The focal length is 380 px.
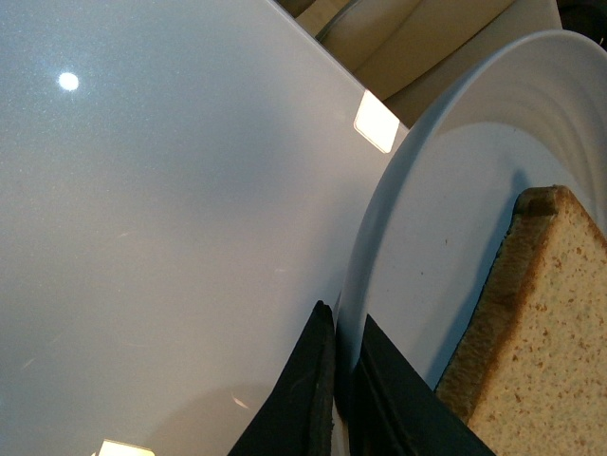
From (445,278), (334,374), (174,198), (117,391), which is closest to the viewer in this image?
(334,374)

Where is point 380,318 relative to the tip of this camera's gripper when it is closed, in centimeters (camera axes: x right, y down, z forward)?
(1.5, 0.5, 1.3)

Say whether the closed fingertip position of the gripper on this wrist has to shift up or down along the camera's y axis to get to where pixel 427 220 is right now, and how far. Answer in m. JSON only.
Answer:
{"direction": "up", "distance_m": 0.025}

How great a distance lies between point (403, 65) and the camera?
0.649 metres

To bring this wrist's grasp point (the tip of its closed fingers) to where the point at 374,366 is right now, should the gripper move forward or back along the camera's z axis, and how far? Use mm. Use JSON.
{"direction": "back", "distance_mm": 27}

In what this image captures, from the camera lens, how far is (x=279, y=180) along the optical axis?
1.482 ft

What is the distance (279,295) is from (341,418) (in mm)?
343

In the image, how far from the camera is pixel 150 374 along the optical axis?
1.118 feet

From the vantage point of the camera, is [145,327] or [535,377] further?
[145,327]

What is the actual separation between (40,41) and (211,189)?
19.5 cm

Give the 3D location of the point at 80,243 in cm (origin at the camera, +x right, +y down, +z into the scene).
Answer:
(-19.3, 0.9, 32.5)

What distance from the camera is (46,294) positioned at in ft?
1.005

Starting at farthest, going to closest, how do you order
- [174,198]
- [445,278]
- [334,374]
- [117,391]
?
[174,198] > [117,391] > [445,278] > [334,374]

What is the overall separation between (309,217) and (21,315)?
30.1cm

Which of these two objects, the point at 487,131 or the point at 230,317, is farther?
the point at 230,317

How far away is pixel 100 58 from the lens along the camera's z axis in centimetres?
35.6

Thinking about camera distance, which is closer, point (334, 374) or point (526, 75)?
point (334, 374)

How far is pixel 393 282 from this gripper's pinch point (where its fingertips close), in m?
0.025

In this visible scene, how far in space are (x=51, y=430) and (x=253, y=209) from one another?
0.872 feet

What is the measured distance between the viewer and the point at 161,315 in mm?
354

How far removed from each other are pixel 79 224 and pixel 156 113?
13.3 centimetres

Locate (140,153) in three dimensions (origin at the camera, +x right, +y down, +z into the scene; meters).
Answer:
(-0.157, -0.077, 0.365)

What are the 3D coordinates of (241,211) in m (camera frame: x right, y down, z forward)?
(-0.068, -0.024, 0.418)

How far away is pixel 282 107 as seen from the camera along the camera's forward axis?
0.470 m

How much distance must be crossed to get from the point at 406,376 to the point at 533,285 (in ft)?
0.274

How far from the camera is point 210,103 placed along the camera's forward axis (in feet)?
1.363

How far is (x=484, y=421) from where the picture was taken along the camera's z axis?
118 mm
